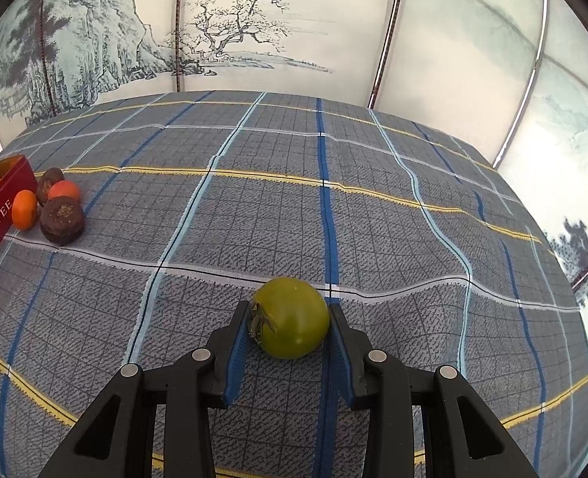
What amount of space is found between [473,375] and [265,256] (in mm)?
159

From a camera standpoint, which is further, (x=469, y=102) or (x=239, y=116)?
(x=469, y=102)

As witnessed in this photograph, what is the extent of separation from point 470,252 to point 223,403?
0.678 ft

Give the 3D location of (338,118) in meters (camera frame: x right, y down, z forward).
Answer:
(0.070, -0.189, 0.349)

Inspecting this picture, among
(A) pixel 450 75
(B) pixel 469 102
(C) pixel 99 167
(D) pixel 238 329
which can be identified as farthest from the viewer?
(B) pixel 469 102

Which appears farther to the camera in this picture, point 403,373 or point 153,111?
point 153,111

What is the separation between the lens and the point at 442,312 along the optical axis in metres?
0.116

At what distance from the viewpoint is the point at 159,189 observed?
0.607 ft

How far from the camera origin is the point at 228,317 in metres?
0.123

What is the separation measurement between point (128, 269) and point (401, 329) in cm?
16.7

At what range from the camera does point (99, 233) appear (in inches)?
5.69

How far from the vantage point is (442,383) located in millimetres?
59

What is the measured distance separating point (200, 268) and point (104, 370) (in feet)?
0.282

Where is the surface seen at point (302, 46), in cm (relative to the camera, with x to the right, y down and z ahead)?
(2.3, -43.3, 42.6)

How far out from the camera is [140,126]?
0.902ft

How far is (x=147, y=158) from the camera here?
217 mm

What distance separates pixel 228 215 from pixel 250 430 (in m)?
0.140

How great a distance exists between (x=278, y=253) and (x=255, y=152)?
0.134 meters

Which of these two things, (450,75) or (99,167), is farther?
(450,75)

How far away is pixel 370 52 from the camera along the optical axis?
42.0cm

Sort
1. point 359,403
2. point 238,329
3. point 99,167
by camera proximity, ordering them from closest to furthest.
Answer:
1. point 359,403
2. point 238,329
3. point 99,167

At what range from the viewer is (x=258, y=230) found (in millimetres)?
167

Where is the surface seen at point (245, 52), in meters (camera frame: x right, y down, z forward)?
(-0.108, -0.433, 0.438)
